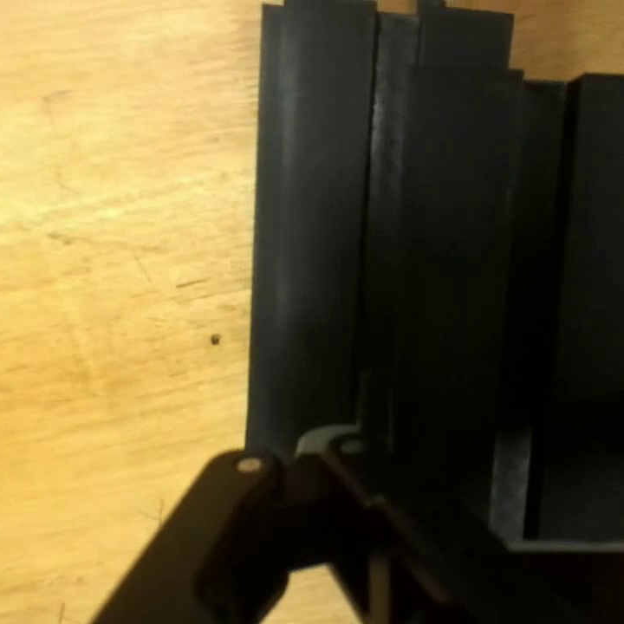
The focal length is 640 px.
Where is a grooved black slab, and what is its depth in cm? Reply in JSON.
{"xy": [464, 102], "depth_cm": 13.2}
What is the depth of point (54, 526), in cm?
26.8
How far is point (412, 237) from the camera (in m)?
0.136
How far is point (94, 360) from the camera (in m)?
0.253
